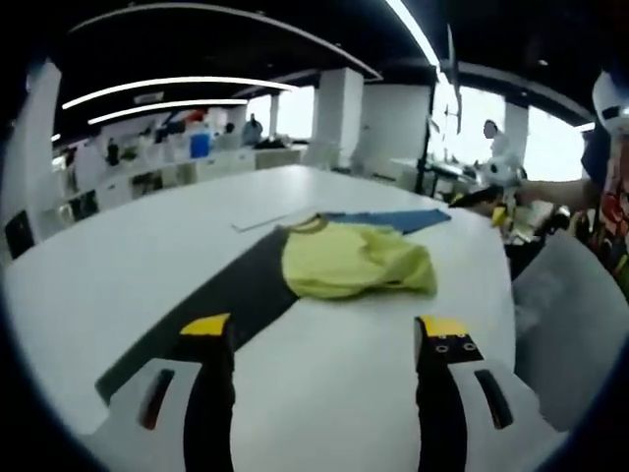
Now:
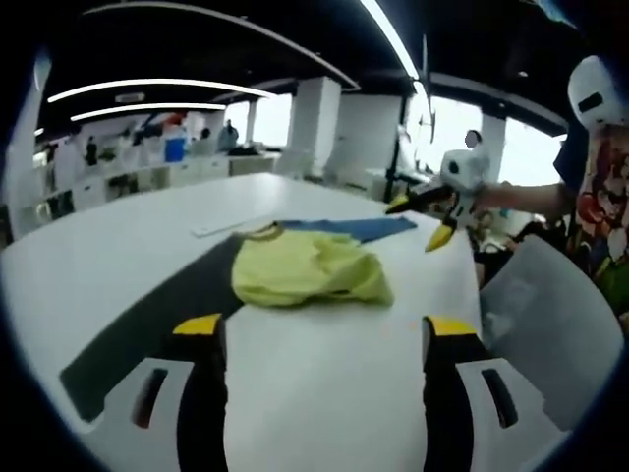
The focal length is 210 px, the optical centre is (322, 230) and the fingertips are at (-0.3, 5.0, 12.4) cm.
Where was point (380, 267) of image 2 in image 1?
[429, 258]
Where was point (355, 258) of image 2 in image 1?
[406, 249]
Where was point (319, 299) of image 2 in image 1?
[375, 290]
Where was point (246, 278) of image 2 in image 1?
[298, 271]
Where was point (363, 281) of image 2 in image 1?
[412, 272]
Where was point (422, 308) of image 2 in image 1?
[463, 297]
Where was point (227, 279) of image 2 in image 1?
[278, 273]
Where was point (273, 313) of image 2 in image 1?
[330, 305]
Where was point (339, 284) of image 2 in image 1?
[394, 275]
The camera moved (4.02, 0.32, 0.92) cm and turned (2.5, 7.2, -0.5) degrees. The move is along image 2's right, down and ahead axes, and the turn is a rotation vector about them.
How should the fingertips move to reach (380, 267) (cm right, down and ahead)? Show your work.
Same point in image 1: (429, 258)
Lens distortion: too large to triangulate
Depth by eye ~ 28.9 cm
Right of the camera ~ 8.4 cm
Down from the camera ~ 5.3 cm
Offset = (right, down, depth) - fingertips = (8.4, 5.3, 28.9) - (-0.3, 5.0, 12.4) = (8.7, 0.3, 16.5) cm
Between the fingers? no
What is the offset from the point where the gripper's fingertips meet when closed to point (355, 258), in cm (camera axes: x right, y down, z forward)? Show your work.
Same point in image 1: (406, 249)
Lens distortion: too large to triangulate
Depth by eye ~ 29.5 cm
Right of the camera = (x - centre x) * depth / focal length = (355 - 322) * 29.5 / 210 = 4.6 cm
Down from the camera = (y - centre y) * depth / focal length = (258 - 230) * 29.5 / 210 = 3.9 cm
Offset = (right, down, depth) - fingertips = (4.6, 3.9, 29.5) - (-0.3, 5.0, 12.4) = (4.9, -1.1, 17.1) cm
Between the fingers? no
